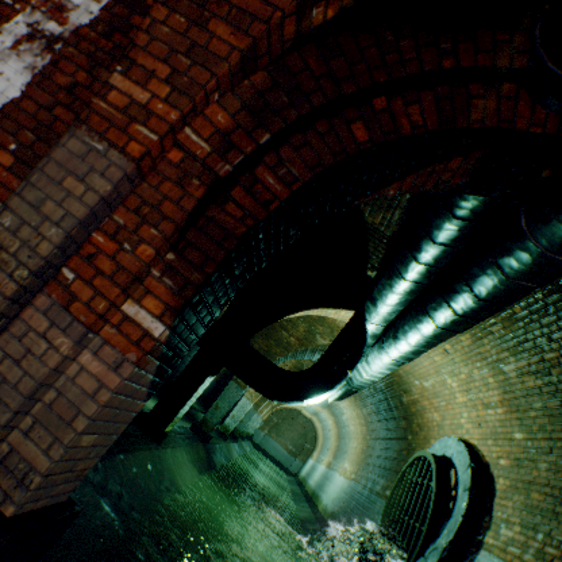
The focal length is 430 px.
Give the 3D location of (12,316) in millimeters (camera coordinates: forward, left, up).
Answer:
(2258, 1494, -201)

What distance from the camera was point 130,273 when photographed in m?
2.31

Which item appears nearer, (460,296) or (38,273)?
(38,273)

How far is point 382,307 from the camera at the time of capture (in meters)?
6.49

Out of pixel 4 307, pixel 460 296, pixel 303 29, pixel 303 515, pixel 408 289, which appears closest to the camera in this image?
pixel 4 307

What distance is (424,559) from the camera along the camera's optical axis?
6.11m

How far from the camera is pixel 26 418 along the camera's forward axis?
2.16 metres

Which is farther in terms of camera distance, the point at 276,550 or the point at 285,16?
the point at 276,550

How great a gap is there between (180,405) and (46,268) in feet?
17.4

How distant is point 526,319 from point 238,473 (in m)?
11.0

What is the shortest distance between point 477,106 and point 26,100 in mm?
2825

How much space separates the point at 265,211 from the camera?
2.60 metres

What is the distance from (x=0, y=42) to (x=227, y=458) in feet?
44.8

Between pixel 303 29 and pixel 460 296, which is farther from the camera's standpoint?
pixel 460 296

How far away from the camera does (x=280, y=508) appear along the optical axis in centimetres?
1418

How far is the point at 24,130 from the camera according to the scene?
108 inches

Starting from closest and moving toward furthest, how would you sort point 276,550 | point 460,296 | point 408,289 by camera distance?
1. point 460,296
2. point 408,289
3. point 276,550

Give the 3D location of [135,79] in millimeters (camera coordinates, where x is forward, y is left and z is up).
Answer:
(2583, 854, 1152)

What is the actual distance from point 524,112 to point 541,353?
12.1 feet

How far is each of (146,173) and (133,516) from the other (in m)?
3.62

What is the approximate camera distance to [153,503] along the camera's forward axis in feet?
16.4

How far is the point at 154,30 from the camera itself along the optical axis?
2.66 meters

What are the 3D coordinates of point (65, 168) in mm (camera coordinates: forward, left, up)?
(2415, 1222, 626)
